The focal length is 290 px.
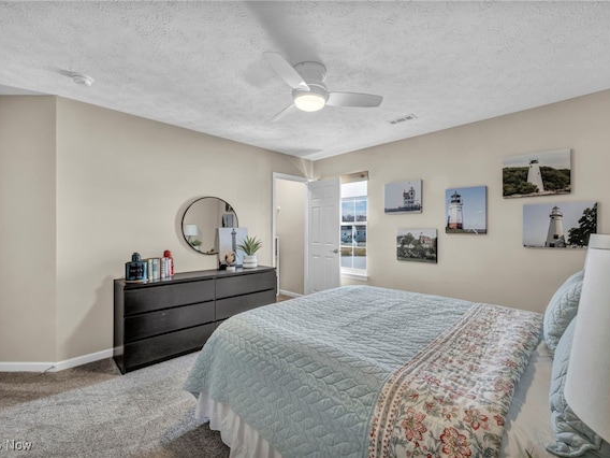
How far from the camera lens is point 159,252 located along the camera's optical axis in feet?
11.6

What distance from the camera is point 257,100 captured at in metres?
2.91

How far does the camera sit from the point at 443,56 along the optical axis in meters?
2.10

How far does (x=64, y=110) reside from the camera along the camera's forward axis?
295cm

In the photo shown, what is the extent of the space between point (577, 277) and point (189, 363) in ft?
10.5

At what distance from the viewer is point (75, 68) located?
2.40 m

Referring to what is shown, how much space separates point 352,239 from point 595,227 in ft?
9.37

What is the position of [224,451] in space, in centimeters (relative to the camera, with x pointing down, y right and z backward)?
(133, -48, -179)

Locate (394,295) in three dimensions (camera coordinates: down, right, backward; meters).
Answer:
(0.59, 0.80, -2.59)

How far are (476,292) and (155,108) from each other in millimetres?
4053

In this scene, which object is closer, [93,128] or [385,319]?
[385,319]

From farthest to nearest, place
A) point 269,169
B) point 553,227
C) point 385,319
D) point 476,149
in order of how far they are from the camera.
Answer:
1. point 269,169
2. point 476,149
3. point 553,227
4. point 385,319

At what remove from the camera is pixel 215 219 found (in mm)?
4016

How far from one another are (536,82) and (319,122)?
6.77 ft

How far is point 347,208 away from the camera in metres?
4.83

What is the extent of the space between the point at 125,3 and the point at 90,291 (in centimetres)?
264

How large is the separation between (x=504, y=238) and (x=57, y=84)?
455 cm

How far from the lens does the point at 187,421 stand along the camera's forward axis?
2.07m

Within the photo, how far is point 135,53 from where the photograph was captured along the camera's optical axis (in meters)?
2.18

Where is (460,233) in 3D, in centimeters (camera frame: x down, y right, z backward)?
(6, 185, -344)

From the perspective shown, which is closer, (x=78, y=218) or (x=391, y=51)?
(x=391, y=51)

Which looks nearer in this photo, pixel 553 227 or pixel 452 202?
pixel 553 227

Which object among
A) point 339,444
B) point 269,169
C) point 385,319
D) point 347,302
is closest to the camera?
point 339,444
